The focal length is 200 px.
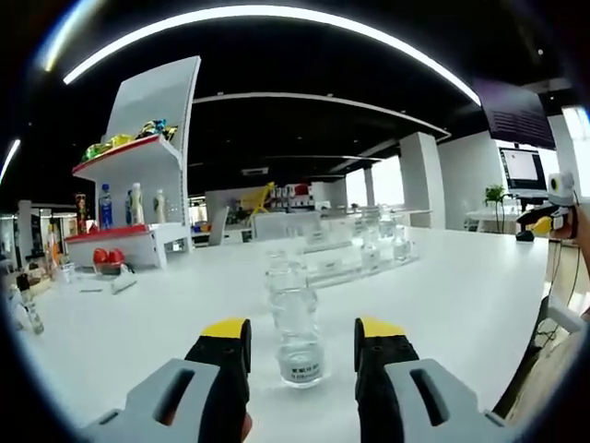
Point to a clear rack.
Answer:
[354,259]

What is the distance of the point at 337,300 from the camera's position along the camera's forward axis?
0.32m

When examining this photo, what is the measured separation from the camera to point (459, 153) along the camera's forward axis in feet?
11.85

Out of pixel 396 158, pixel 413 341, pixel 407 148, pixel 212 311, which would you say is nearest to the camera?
pixel 413 341

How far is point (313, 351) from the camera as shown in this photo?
0.439 feet

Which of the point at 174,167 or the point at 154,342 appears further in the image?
the point at 174,167

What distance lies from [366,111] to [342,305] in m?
3.87

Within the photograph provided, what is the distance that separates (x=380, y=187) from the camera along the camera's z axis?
17.529ft

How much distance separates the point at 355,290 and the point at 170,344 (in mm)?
328

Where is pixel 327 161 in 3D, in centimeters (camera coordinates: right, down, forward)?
(79.7, -190.4, 561.2)

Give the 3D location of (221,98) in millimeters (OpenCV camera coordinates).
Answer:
(-1160, -1842, 2244)

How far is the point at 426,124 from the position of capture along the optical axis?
10.614 ft

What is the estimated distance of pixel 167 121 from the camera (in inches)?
32.52

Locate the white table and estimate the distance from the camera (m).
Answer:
(452, 294), 0.241 m

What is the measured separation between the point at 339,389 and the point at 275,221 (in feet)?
3.85

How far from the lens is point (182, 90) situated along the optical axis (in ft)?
2.72

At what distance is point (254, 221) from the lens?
122.6 centimetres

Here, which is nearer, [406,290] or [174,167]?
[406,290]

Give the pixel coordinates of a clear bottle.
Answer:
[298,334]

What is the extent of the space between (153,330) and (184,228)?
78.7cm
